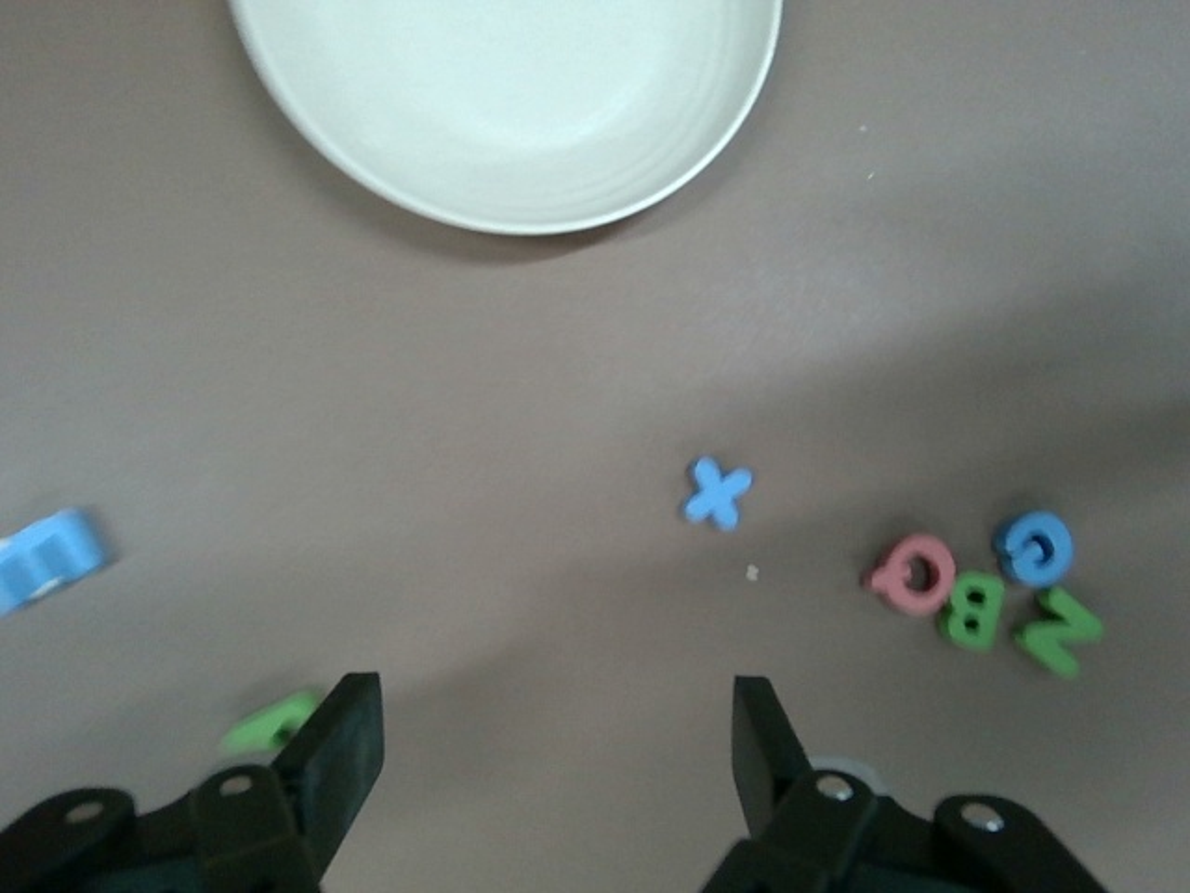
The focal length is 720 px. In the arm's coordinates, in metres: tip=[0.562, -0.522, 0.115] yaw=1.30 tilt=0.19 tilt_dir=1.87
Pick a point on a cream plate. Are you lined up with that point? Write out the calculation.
Cream plate: pixel (493, 116)
Where the gripper would land: (526, 618)
Gap right in the image ≈ -0.008 m
Gap up in the image ≈ 0.195 m
Image right, in the arm's axes = (cos(yaw), sin(yaw)) = (cos(1.30), sin(1.30)) = (0.267, 0.964)
Image up, in the arm's axes = (-sin(yaw), cos(yaw)) = (-0.964, 0.267)
Move = gap right × image right + gap up × image up = -0.008 × (0.267, 0.964) + 0.195 × (-0.964, 0.267) = (-0.190, 0.044) m
Target = tip + move = (0.562, -0.522) + (-0.190, 0.044) = (0.372, -0.478) m
Length of the move = √((-0.190)² + 0.044²) = 0.195 m
Lined up (within 0.02 m)? 0.195 ≥ 0.02, so no
